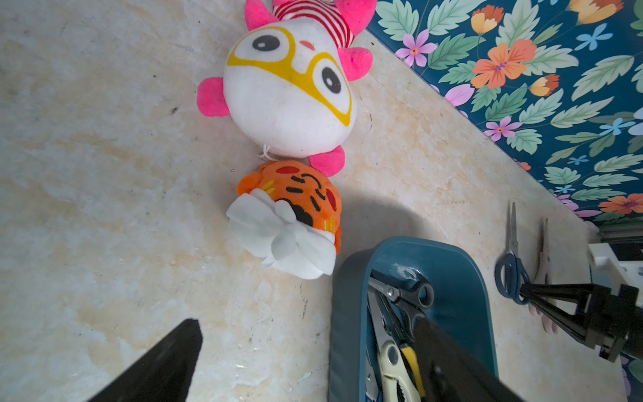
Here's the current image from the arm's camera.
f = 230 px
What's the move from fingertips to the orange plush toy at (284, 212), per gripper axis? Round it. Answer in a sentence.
Your fingertips get to the orange plush toy at (284, 212) if you move the hand 2 cm to the left, 1 cm up and 8 cm forward.
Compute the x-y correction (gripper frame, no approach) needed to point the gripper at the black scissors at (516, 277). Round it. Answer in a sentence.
The in-plane displacement from the gripper axis to the black scissors at (516, 277) amounts to 34 cm to the right and 18 cm down.
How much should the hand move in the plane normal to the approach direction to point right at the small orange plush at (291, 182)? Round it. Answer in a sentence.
Aligning the claw with the small orange plush at (291, 182) in the gripper's own frame takes 2 cm to the left and 2 cm up.
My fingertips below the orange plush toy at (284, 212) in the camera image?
Yes.
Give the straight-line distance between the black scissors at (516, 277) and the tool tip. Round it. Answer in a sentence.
The distance separating the black scissors at (516, 277) from the fingertips is 44 cm.
